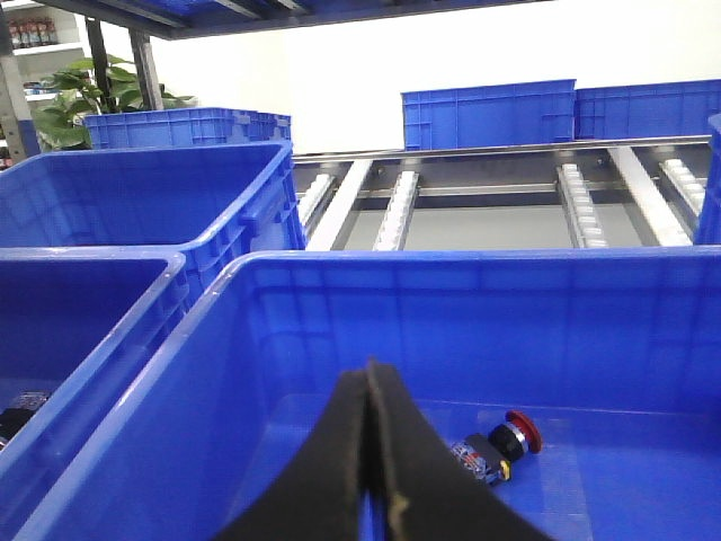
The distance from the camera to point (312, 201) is 102.9 cm.
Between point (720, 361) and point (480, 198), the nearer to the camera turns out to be point (720, 361).
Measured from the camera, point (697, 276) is 42.0 cm away.
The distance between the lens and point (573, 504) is 42.9 cm.
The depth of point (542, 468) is 45.7 cm.
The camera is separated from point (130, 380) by 41.1 cm.
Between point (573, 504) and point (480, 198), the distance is 74.8 cm.
